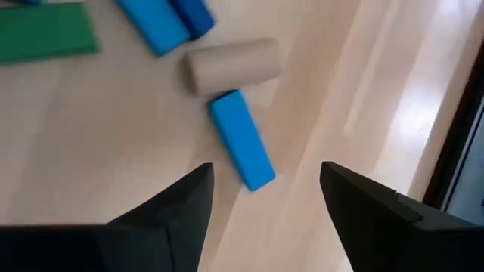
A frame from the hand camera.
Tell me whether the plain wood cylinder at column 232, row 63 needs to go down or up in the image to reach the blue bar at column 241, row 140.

Down.

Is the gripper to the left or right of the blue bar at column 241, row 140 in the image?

Right.

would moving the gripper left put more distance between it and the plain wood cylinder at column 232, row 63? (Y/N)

N.

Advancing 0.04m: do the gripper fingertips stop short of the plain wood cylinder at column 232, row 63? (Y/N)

Y.

